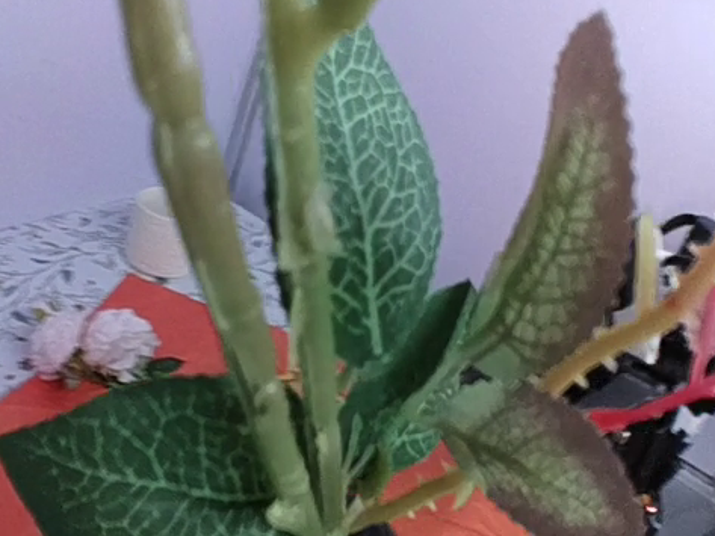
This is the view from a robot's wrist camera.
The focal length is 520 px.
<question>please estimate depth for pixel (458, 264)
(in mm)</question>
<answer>788 millimetres.</answer>
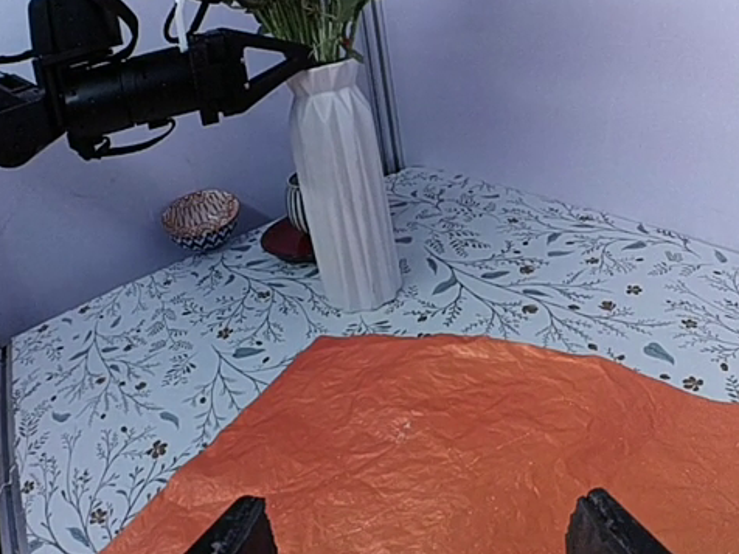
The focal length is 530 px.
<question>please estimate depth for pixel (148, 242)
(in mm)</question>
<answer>750 millimetres.</answer>
